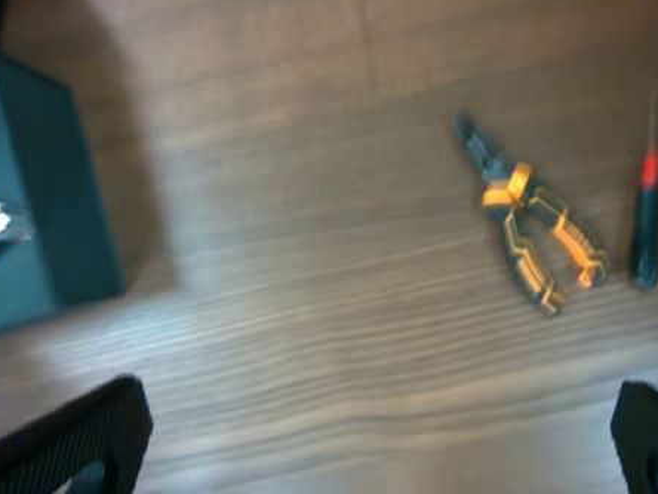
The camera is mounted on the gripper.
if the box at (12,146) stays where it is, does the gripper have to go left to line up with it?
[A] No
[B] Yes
B

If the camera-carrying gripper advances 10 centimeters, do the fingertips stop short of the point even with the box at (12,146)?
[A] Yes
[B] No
A

